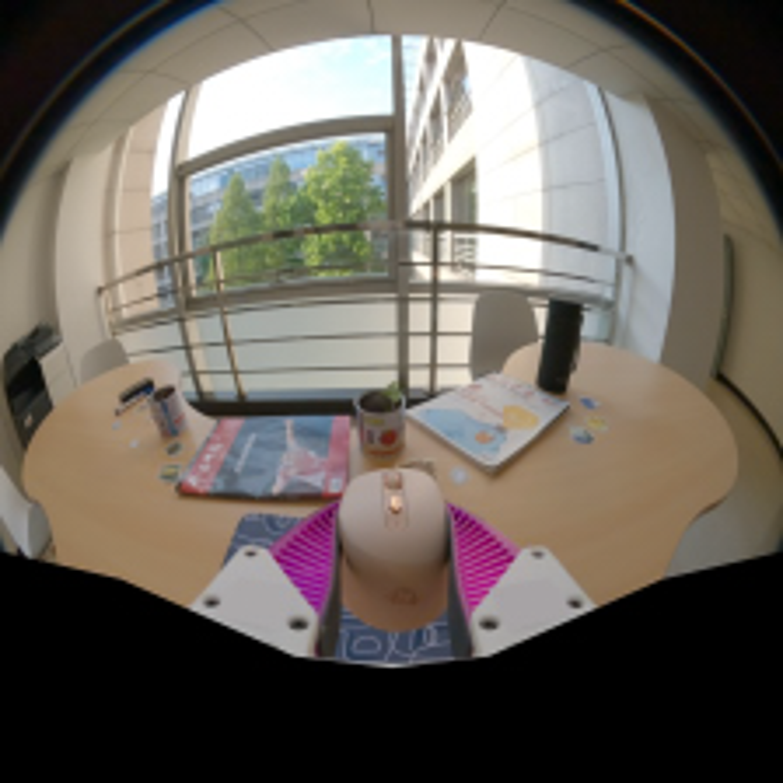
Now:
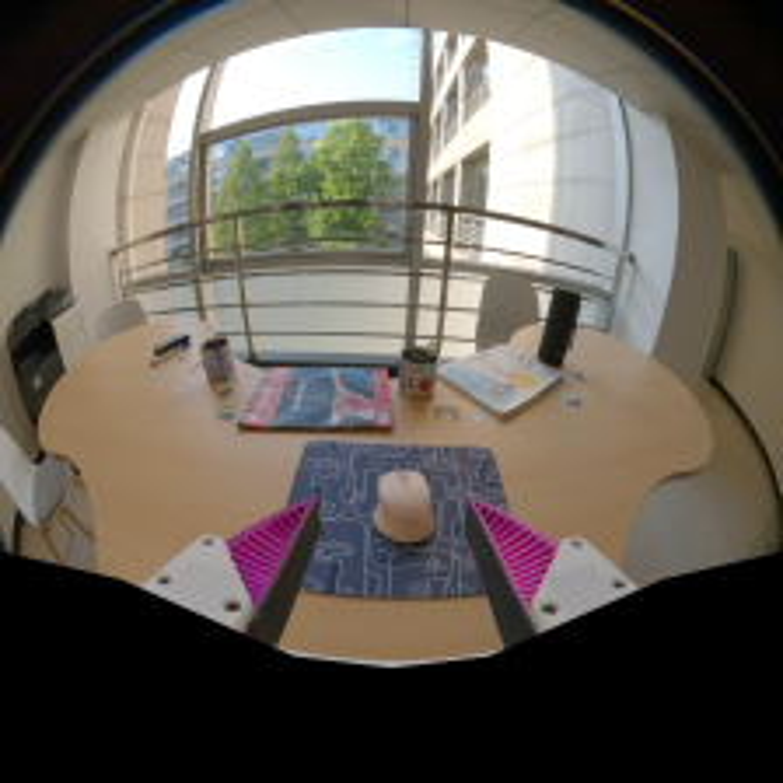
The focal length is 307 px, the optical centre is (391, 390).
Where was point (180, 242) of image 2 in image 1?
[162, 279]
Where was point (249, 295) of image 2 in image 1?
[233, 332]
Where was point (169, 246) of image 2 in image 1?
[153, 283]
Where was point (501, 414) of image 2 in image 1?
[491, 467]
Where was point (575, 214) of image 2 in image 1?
[567, 221]
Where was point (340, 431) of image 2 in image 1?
[282, 502]
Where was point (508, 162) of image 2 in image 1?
[493, 173]
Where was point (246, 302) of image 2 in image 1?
[230, 339]
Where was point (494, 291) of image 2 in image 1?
[486, 311]
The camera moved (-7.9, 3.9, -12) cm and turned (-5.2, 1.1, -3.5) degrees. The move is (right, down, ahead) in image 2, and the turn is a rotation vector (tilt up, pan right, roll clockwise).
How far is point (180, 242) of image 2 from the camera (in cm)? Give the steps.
In image 1: (162, 279)
Lens distortion: too large to triangulate
Depth by eye ≈ 165.6 cm
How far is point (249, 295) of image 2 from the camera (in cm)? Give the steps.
In image 1: (233, 332)
Lens distortion: too large to triangulate
Depth by eye ≈ 190.2 cm
